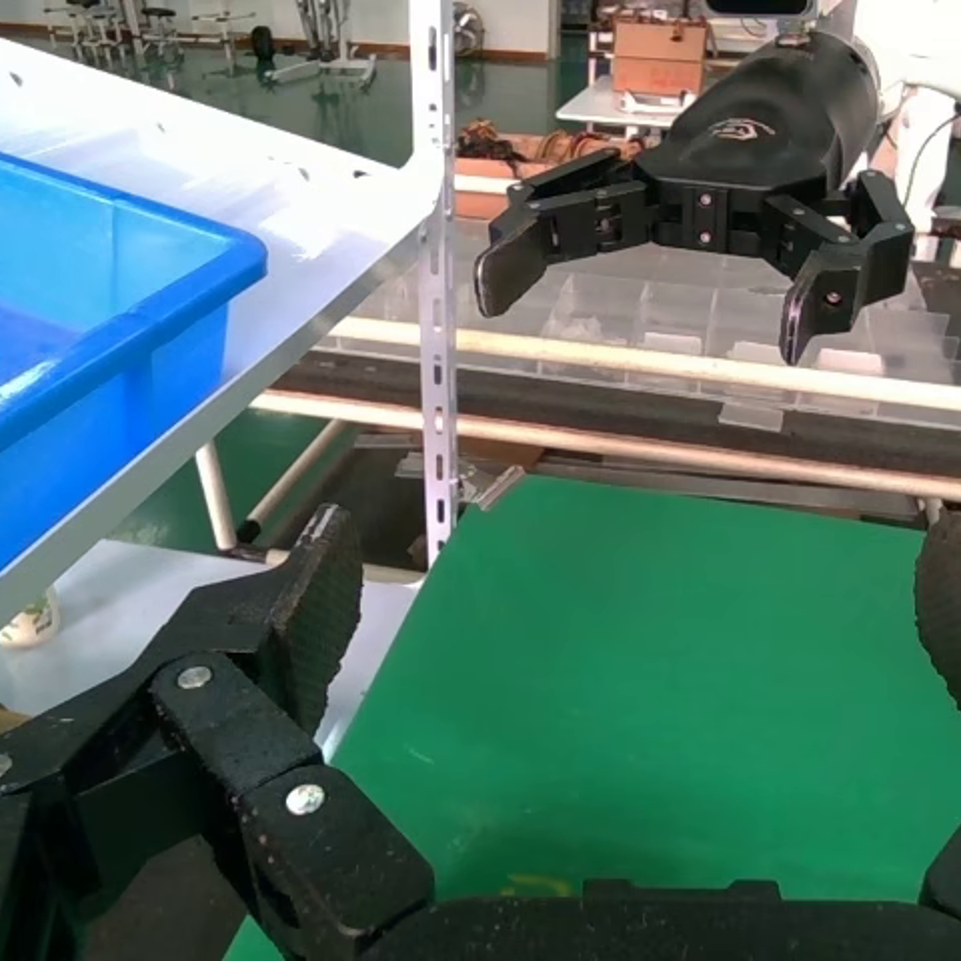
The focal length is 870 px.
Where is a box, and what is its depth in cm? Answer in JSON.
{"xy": [655, 49], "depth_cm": 339.9}
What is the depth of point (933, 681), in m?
0.646
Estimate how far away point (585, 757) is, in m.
0.576
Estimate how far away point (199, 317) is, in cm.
33.7
